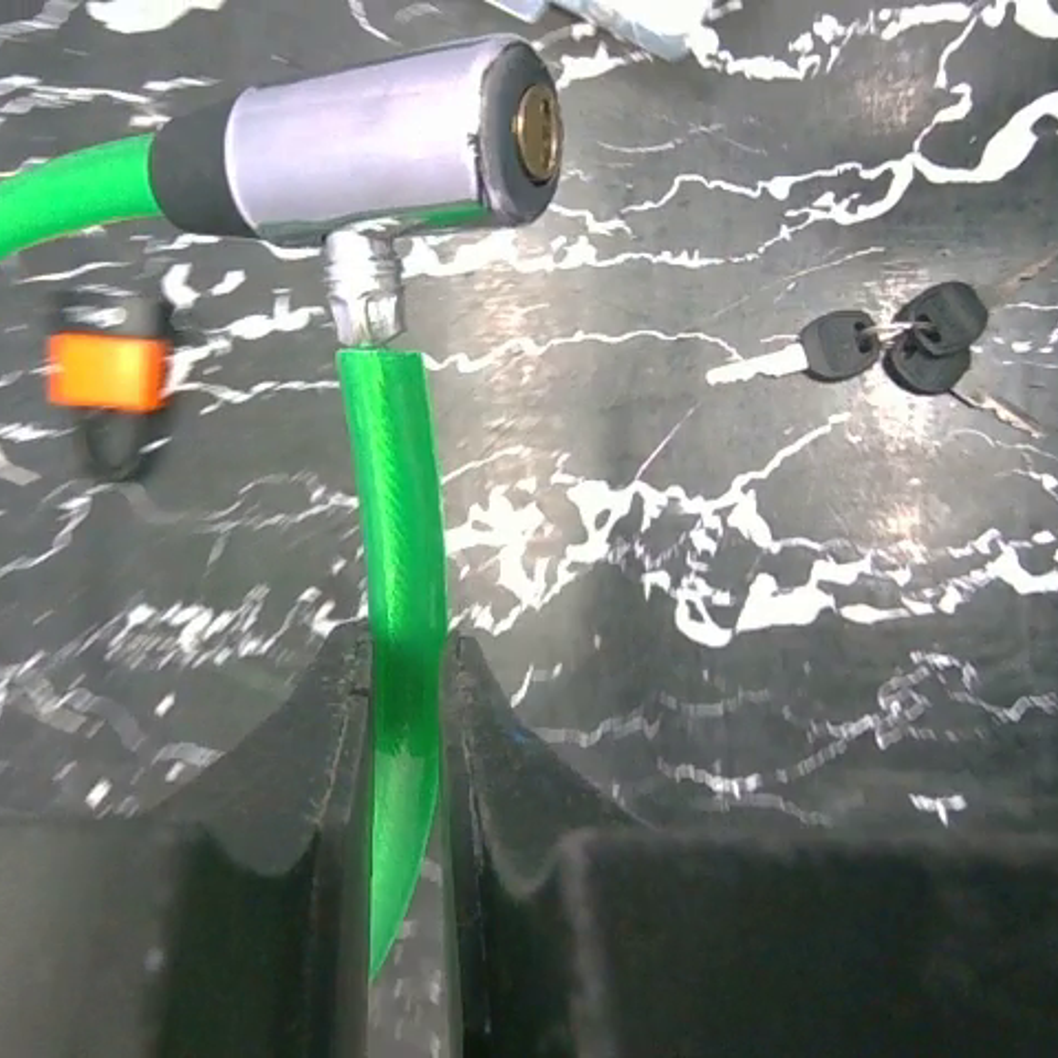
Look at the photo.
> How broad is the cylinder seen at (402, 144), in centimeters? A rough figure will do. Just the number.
2
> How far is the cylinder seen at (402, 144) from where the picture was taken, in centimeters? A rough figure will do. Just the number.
12
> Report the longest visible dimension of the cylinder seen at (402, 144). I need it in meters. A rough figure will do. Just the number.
0.06
